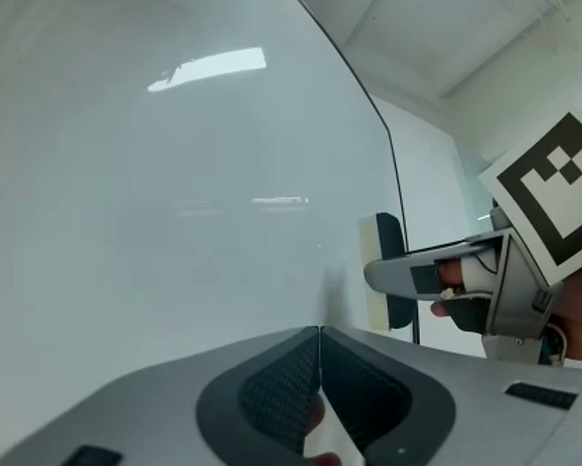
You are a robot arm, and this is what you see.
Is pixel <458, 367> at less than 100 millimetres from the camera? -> yes
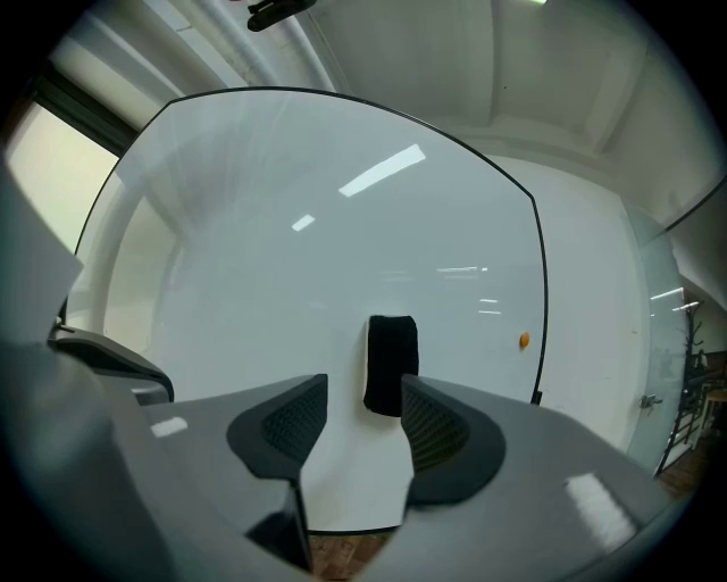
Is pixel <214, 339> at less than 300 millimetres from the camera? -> yes
